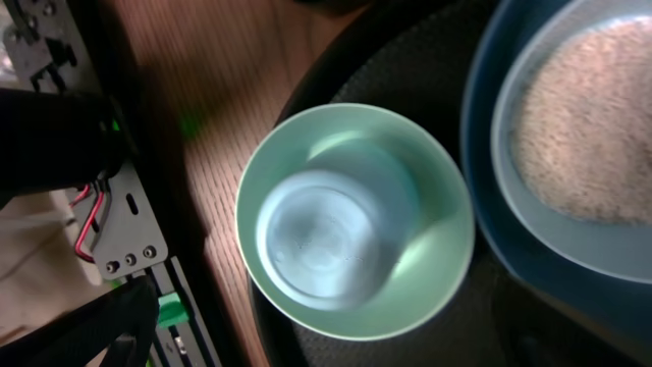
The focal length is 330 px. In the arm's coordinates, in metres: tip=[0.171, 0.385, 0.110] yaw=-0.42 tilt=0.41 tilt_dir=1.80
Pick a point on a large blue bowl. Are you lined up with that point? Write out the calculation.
Large blue bowl: pixel (612, 300)
Where the gripper would land: (343, 266)
Error right in the image ≈ 0.121 m
Error up in the image ≈ -0.029 m
Image right, in the arm's axes = (cos(yaw), sin(yaw)) = (cos(-0.42), sin(-0.42)) = (0.913, -0.408)
Image up, in the arm's axes = (-sin(yaw), cos(yaw)) = (0.408, 0.913)
Move = error right × image right + error up × image up = 0.121 × (0.913, -0.408) + (-0.029) × (0.408, 0.913) = (0.099, -0.076) m
Goal = tip + move = (0.171, 0.385) + (0.099, -0.076) = (0.270, 0.309) m
Length of the move = √(0.099² + (-0.076)²) = 0.125 m
Lined up (within 0.02 m)? 0.125 ≥ 0.02, so no
